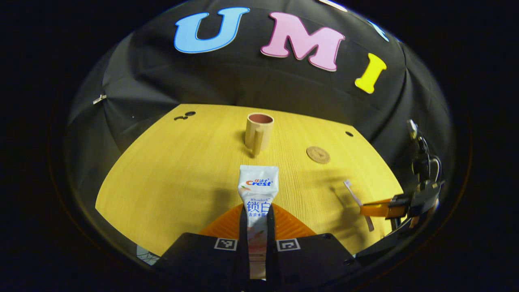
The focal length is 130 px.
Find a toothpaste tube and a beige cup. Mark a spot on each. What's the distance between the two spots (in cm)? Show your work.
Toothpaste tube: pixel (258, 183), depth ≈ 13.9 cm
Beige cup: pixel (258, 126), depth ≈ 33.9 cm
Offset in the image plane ≈ 11.1 cm
Depth offset = 33.9 - 13.9 = 20.0 cm
Distance = √(offset in the image plane² + depth offset²) = √(11.1² + 20.0²) = 22.9 cm
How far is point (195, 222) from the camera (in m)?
0.199
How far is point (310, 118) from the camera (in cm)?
64.9
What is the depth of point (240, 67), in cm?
45.3
